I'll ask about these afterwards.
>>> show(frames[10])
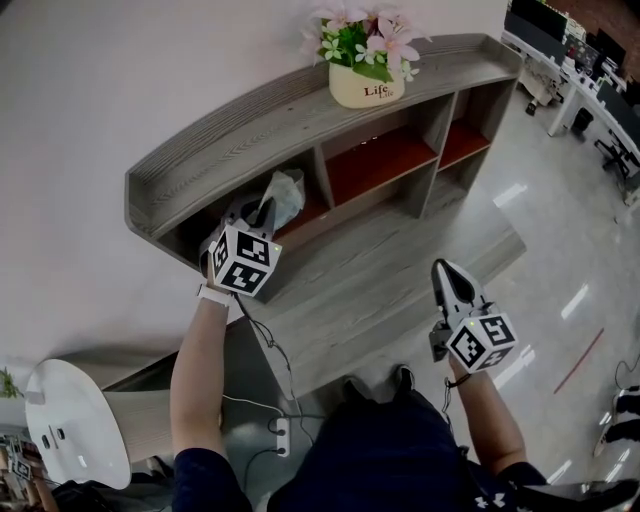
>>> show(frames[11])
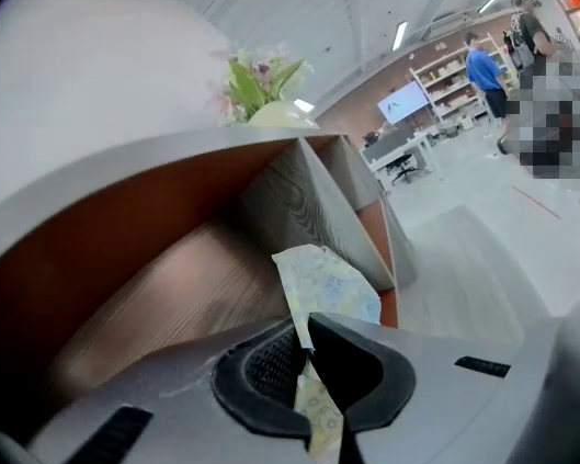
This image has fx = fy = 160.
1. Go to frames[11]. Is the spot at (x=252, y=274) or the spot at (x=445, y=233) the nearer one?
the spot at (x=252, y=274)
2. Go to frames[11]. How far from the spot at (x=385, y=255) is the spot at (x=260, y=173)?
8.6 in
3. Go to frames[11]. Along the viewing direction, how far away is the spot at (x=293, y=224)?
7.3 in
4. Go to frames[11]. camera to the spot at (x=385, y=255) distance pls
9.4 in
